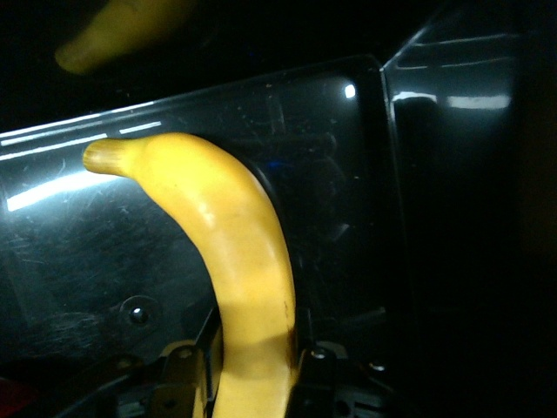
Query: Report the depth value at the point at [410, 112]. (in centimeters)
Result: 15.1
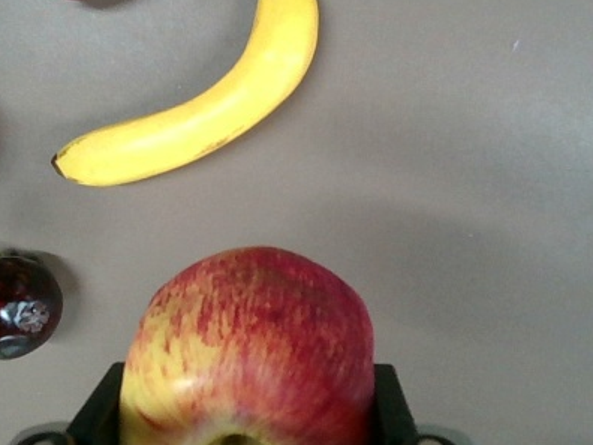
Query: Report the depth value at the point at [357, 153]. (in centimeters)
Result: 36.8
